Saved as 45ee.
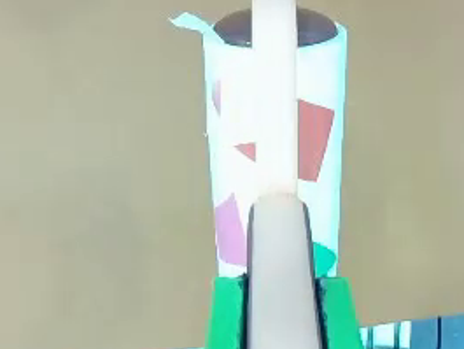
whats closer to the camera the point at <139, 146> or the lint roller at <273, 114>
the lint roller at <273, 114>
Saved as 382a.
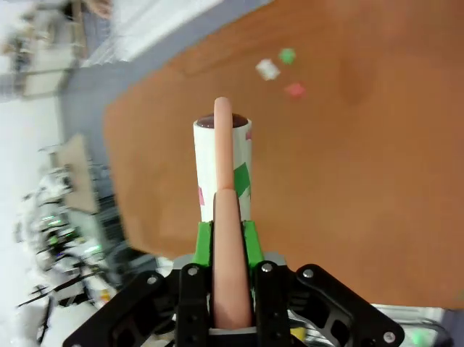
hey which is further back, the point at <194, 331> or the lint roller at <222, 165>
the lint roller at <222, 165>
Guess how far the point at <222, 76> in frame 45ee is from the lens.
18.2 cm
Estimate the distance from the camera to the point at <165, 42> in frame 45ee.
40.6 cm
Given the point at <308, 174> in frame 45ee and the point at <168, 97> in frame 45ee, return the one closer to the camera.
the point at <308, 174> in frame 45ee
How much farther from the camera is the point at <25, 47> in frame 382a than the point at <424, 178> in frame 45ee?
263.6 cm
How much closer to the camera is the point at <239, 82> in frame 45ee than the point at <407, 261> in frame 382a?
18.2 cm
